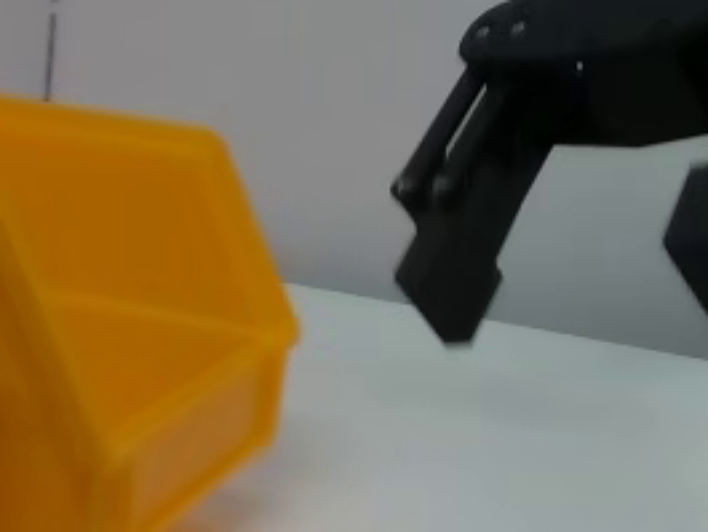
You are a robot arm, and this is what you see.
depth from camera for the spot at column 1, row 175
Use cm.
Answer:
The camera is 53.7 centimetres from the spot at column 1, row 175.
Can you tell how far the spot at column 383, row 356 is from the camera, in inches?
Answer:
About 28.6 inches from the camera.
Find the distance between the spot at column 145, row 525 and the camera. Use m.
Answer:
Around 0.437 metres.
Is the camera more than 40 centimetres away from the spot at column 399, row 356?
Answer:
Yep
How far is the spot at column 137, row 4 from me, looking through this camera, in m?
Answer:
Estimated at 0.858 metres.
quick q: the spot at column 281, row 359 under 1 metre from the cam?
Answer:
Yep
